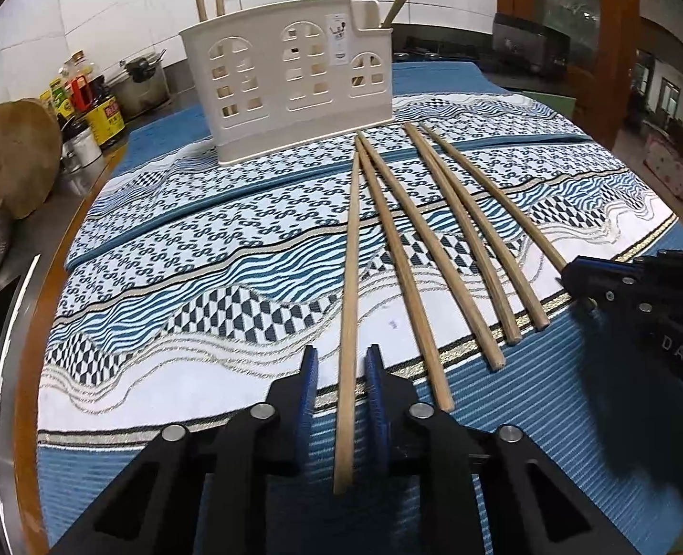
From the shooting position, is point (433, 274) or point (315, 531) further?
point (433, 274)

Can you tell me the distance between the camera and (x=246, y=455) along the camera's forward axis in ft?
0.191

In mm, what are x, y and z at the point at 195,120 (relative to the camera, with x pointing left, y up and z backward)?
(222, 238, -362)

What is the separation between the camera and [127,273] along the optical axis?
177mm

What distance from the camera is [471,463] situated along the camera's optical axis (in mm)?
60

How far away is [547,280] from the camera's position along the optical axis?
0.480 ft

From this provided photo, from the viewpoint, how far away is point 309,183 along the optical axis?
22.2 centimetres

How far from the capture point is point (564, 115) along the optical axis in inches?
30.57

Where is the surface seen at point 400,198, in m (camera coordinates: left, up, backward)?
(-0.040, 0.054, -0.193)

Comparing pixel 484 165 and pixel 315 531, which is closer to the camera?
pixel 315 531

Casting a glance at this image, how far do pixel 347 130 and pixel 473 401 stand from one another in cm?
26.4

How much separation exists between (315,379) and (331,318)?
3.8 centimetres

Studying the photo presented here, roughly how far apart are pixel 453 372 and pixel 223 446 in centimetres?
10.0

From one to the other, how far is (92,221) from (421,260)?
330mm

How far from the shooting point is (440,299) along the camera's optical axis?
0.476ft

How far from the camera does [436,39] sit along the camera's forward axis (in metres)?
0.903

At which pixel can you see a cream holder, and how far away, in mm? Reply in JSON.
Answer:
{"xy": [292, 87], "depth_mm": 219}

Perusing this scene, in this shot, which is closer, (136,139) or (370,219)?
(370,219)
